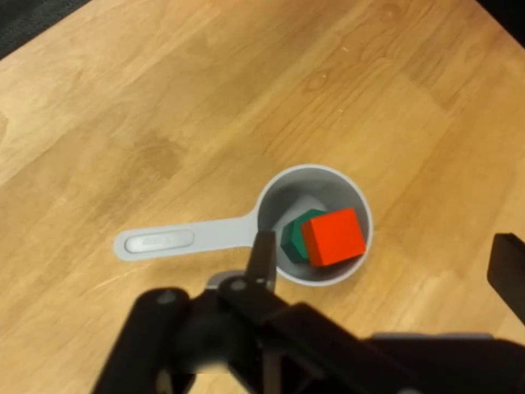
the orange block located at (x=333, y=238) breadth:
4.0 cm
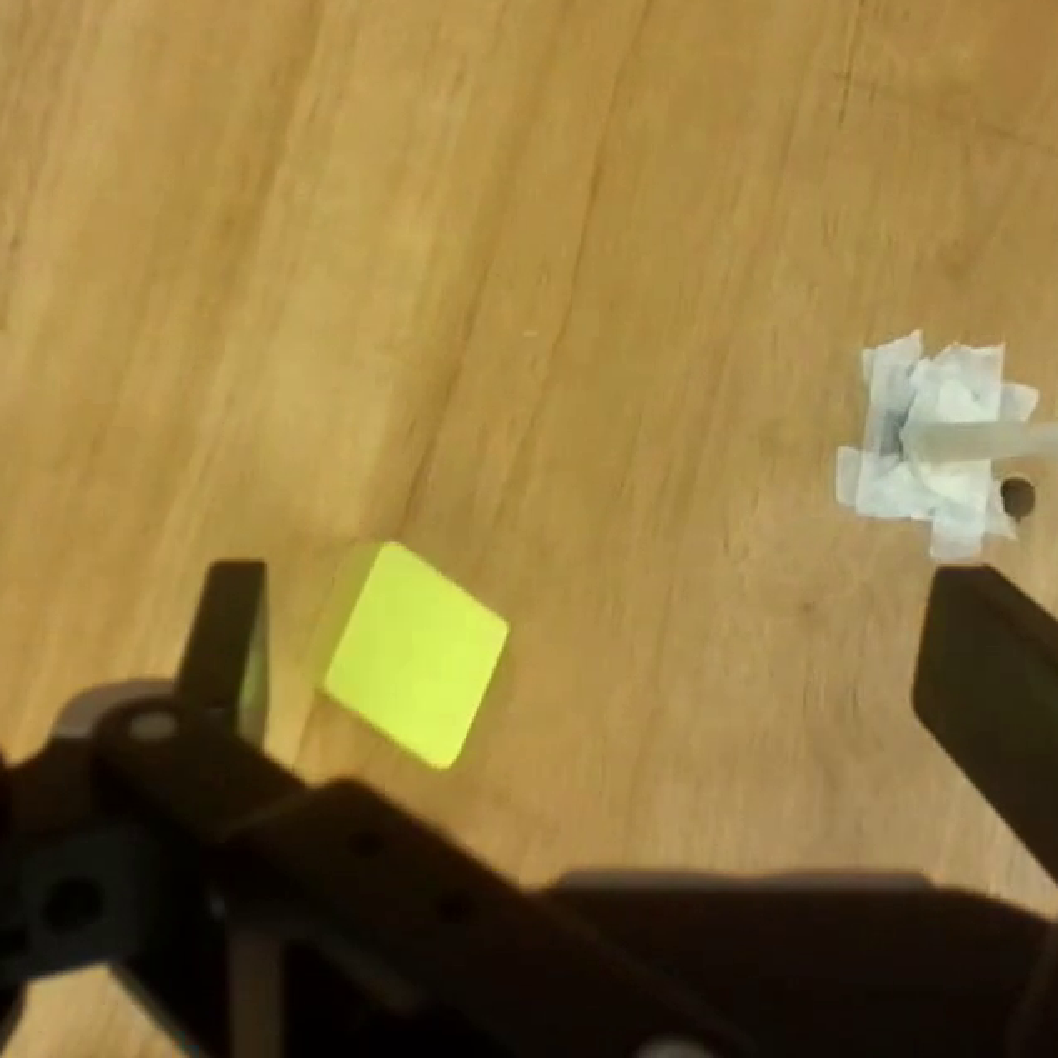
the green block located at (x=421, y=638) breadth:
2.8 cm
